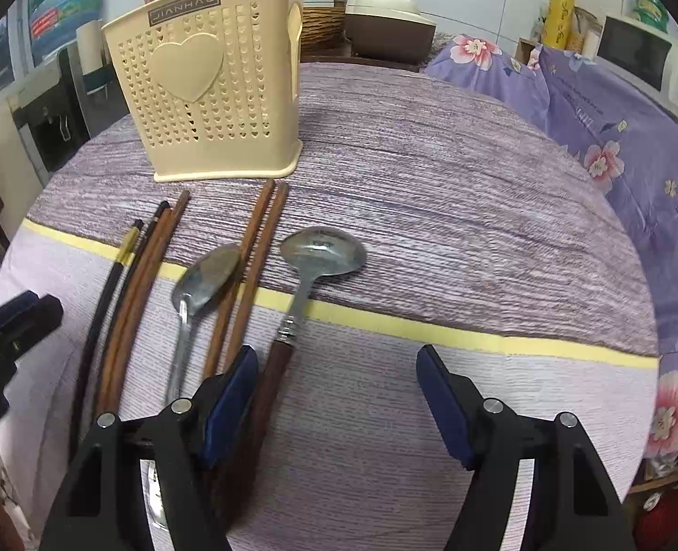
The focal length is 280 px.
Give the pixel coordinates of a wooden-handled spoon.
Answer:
(322,255)

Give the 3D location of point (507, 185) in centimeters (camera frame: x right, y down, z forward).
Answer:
(15.4, -8.3, 21.7)

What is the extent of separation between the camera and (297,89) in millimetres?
182

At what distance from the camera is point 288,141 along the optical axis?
0.190 m

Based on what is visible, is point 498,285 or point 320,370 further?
point 498,285

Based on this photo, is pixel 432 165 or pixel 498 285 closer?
pixel 498 285

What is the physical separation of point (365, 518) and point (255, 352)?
0.085 m

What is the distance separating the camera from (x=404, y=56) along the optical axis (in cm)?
53.4

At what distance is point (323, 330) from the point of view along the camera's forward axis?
5.23 inches

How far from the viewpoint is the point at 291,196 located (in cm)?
19.1

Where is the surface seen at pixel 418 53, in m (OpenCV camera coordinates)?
(0.200, -0.559, 0.527)

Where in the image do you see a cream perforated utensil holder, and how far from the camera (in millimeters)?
(208, 86), 139 millimeters

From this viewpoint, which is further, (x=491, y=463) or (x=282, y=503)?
(x=282, y=503)

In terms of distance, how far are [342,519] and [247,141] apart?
227mm

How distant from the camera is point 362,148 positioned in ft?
0.768

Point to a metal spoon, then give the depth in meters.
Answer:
[208,274], 0.133 meters

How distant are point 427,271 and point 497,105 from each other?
0.408 metres

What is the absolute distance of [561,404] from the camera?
0.104 metres

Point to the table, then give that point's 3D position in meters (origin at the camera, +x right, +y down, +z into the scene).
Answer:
[474,186], at (0.114, -0.074, 0.210)

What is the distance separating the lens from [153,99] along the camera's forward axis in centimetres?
14.1

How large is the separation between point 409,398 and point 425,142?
0.784ft
